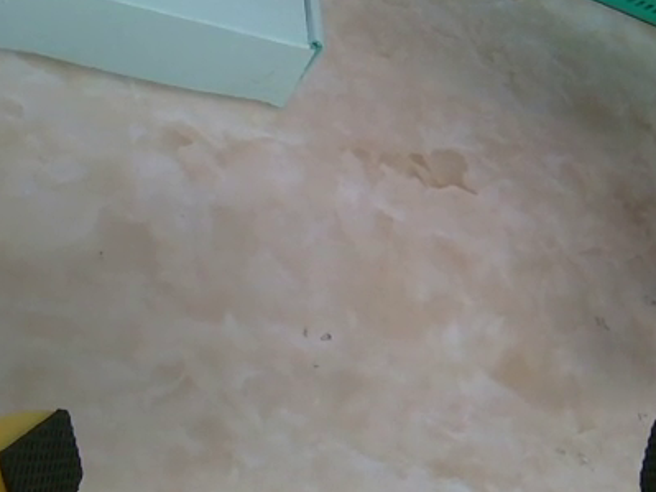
### what is distance of the point at (398, 255) to the camera
32.3 centimetres

### What's the depth to the point at (344, 333)?
29.3 centimetres

### Estimate how far from the lens the point at (628, 400) is.
35.7 centimetres

### Depth of the point at (571, 356) minus depth of the point at (53, 186)?
9.2 centimetres

### Estimate the camera's range to the point at (448, 48).
40.3 centimetres

### From this vantage point, how far off is the point at (553, 469)?
31.5 centimetres

